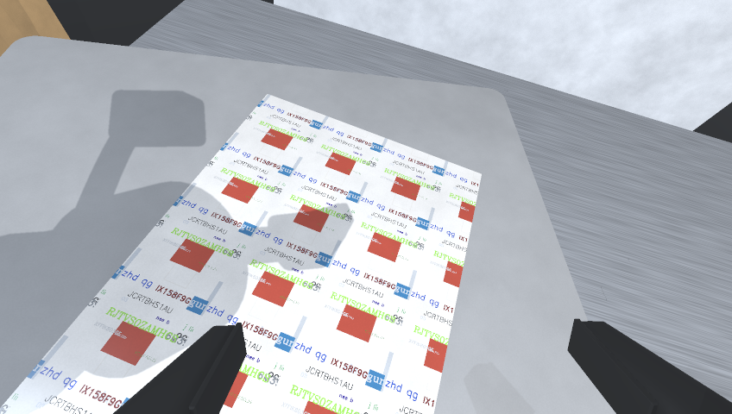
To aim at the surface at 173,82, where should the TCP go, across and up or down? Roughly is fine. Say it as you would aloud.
Left by nineteen centimetres, up by eight centimetres.

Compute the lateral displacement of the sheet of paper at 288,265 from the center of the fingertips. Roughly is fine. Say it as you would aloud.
Left by six centimetres.

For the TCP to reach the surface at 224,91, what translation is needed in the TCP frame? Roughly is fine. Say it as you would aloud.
Left by fourteen centimetres, up by seven centimetres, forward by twenty-four centimetres.

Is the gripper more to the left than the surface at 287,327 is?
No.

